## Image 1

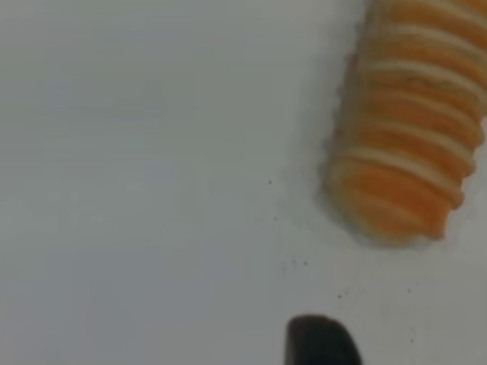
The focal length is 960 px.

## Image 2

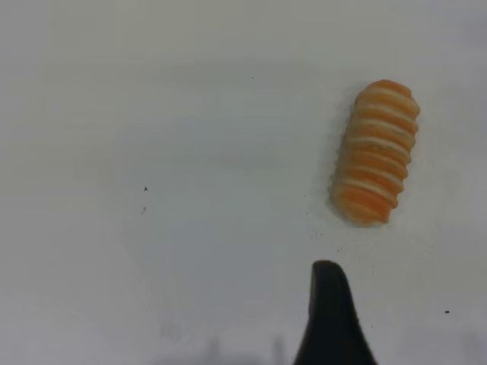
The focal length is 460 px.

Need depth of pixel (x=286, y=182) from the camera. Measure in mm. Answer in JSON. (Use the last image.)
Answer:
{"result_mm": 455}
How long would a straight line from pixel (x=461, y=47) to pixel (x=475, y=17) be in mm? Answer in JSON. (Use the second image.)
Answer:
{"result_mm": 45}
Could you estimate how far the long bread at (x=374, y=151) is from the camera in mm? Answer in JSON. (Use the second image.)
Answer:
{"result_mm": 420}
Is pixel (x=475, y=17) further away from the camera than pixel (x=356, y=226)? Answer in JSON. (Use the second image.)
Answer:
{"result": true}
